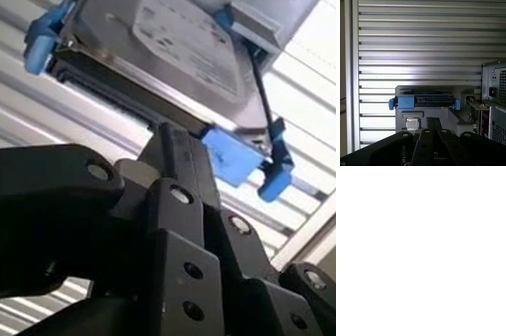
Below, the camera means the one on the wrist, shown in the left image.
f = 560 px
how far pixel x=161, y=300 from the hard drive seen at x=167, y=47
Report lengths in mm. Roughly is fine.
Answer: 184
At what distance from the camera does the hard drive seen at x=167, y=47 appear? Report lengths in mm. Roughly is fine.
Answer: 249
How far is pixel x=211, y=86 from where the picture was taken? Report lengths in mm. Roughly is fine.
Answer: 242
